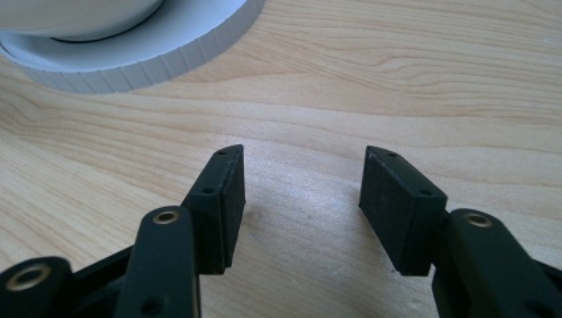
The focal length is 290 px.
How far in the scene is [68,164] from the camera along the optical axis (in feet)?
0.426

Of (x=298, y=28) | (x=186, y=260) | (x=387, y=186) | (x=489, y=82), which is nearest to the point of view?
(x=186, y=260)

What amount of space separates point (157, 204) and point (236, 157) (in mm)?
50

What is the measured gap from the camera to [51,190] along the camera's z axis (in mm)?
124

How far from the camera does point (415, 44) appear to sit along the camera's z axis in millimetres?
153

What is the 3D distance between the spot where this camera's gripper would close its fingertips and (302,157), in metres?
0.013

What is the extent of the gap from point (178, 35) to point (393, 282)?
149mm

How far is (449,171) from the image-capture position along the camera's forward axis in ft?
0.378

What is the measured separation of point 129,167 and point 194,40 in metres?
0.070

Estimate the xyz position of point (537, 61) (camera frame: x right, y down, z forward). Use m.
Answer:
(0.127, -0.048, 0.141)

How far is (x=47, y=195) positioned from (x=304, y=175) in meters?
0.111

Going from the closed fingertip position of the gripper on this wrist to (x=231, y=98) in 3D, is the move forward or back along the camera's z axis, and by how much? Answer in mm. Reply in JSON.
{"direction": "forward", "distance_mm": 31}

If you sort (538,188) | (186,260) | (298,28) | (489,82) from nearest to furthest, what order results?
(186,260) < (538,188) < (489,82) < (298,28)

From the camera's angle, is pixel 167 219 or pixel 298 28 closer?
pixel 167 219

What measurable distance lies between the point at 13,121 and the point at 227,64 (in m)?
0.112

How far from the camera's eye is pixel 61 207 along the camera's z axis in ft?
0.392

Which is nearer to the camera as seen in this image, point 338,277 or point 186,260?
point 186,260

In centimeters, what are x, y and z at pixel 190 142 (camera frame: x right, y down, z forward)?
(-4.1, -0.7, 13.2)

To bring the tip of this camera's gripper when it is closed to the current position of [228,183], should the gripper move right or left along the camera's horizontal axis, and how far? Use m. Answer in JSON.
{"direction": "left", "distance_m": 0.022}

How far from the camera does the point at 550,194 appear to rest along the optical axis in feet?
0.354

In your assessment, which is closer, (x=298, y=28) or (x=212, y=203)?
(x=212, y=203)

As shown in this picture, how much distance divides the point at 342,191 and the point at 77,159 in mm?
120

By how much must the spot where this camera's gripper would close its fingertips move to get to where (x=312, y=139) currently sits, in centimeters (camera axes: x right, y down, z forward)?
(0.5, -1.5, 1.5)

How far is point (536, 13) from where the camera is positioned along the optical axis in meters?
0.159

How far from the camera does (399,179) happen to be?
0.244 feet

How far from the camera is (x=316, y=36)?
162 millimetres

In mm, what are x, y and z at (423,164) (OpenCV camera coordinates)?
(58, 3, 117)
